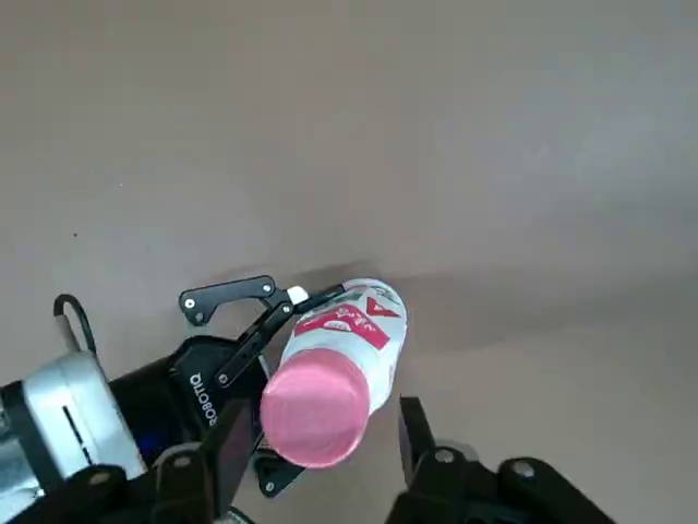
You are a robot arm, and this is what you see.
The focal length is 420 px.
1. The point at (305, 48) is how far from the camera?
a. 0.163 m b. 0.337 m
b
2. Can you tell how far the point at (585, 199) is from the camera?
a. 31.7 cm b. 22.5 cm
a
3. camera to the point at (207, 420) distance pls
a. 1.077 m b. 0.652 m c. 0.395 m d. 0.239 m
d
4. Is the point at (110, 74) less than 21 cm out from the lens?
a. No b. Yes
a
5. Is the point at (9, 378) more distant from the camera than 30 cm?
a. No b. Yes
b
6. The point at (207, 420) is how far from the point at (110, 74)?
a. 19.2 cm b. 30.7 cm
b
